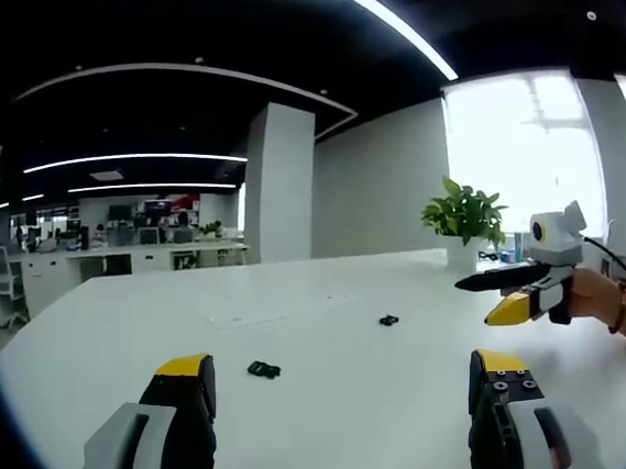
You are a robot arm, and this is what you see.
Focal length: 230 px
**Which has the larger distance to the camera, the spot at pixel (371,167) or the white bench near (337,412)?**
The spot at pixel (371,167), it's more distant.

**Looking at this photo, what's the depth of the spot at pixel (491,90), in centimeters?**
Its depth is about 161 centimeters.

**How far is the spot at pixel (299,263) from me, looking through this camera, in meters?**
The depth is 0.98 meters.

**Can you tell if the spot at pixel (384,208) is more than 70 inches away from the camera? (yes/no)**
Yes.

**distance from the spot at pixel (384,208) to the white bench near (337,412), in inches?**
They're about 114 inches apart.

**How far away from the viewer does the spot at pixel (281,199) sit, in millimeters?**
Looks like 2696 millimeters.

